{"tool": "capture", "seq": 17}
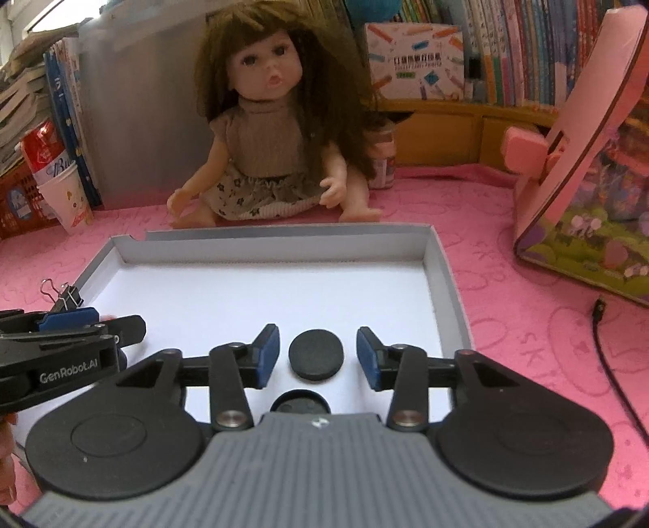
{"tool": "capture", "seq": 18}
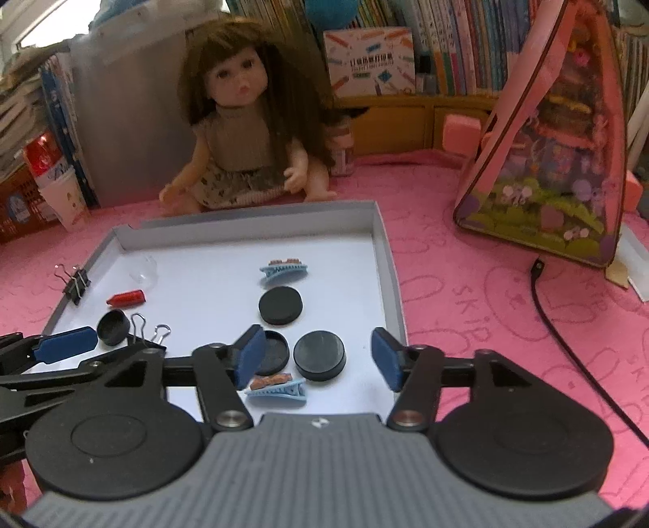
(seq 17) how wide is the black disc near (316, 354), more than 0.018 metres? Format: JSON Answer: {"result": true}
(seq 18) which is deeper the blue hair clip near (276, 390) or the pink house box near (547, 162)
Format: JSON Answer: {"result": "pink house box"}
